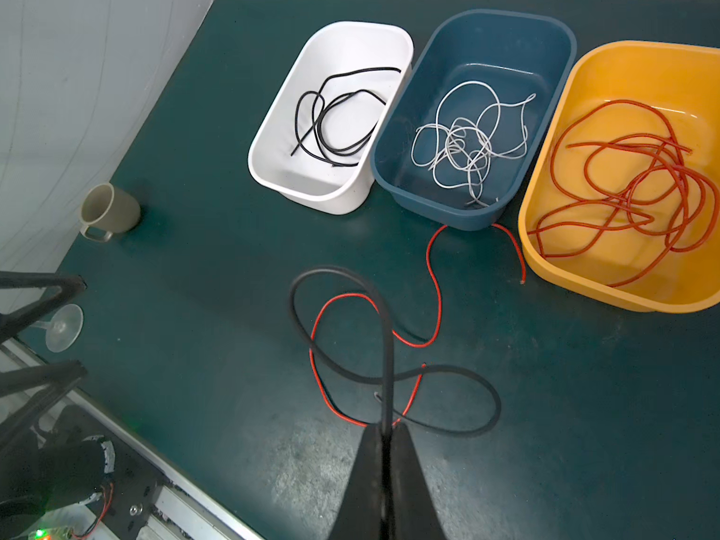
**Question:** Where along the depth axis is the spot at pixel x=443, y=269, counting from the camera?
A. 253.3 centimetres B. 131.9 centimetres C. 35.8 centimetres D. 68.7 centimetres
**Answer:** C. 35.8 centimetres

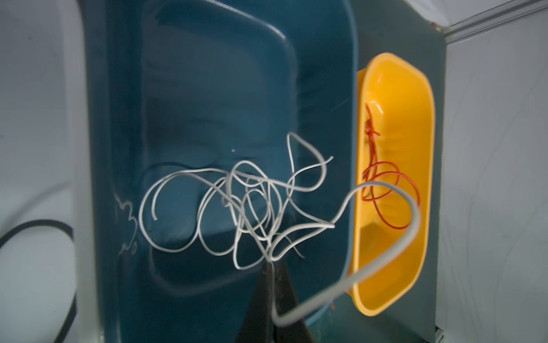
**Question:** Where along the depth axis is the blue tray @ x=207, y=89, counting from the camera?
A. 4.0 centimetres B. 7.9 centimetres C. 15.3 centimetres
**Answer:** C. 15.3 centimetres

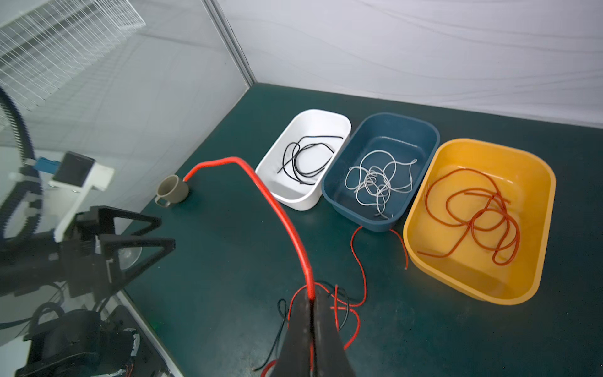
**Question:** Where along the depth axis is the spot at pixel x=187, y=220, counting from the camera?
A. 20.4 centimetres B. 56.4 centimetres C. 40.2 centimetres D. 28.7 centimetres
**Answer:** B. 56.4 centimetres

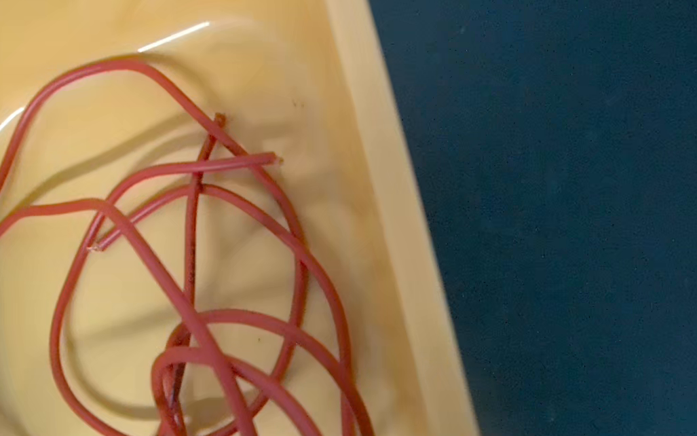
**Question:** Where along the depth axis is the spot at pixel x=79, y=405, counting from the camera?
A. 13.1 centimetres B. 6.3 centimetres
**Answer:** A. 13.1 centimetres

